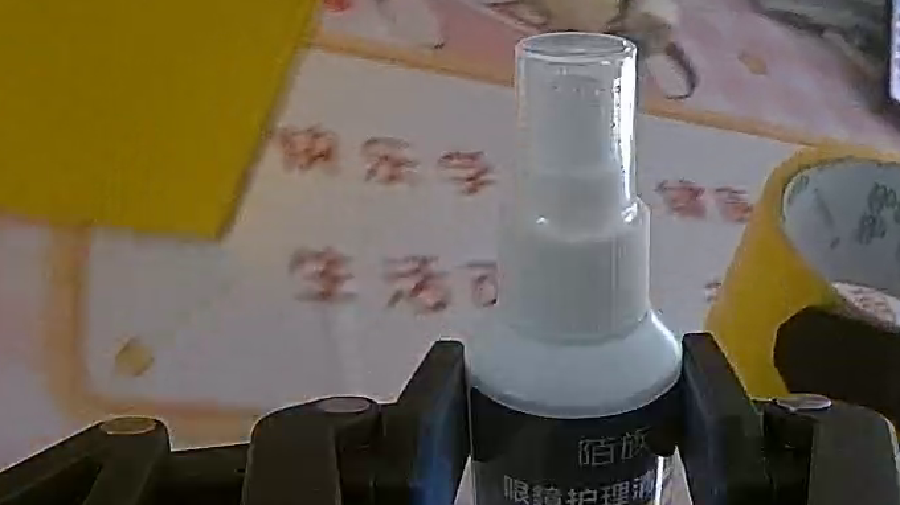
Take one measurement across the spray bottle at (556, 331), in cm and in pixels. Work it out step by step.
Real size ~ 2.4 cm
Edges: (483, 331), (669, 331)
Apparent size = 669 - 483 = 186 px
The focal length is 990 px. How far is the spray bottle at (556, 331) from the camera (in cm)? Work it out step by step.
Distance from the camera = focal length * real size / apparent size = 990 * 2.4 / 186 = 12.8 cm
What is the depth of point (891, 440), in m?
0.091
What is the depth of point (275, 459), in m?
0.087
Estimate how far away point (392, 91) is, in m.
0.446
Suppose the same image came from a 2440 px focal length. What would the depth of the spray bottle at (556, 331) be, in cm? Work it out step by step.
Distance from the camera = focal length * real size / apparent size = 2440 * 2.4 / 186 = 31.5 cm
